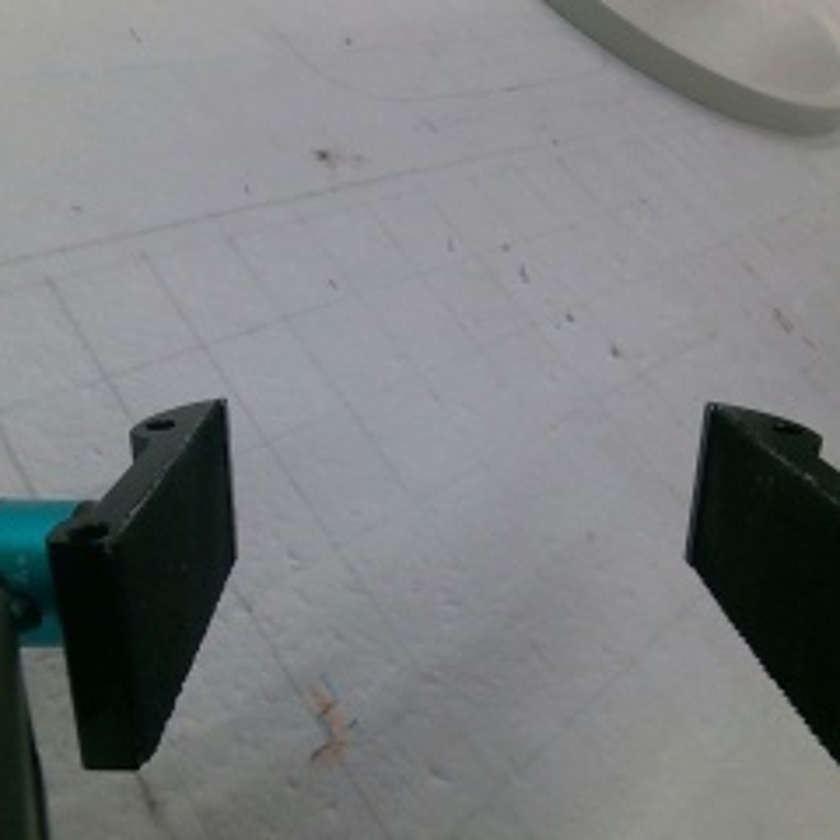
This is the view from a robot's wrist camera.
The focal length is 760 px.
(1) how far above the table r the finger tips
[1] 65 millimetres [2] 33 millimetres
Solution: 2
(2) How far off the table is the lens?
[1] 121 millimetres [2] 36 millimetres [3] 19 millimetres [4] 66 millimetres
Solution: 1
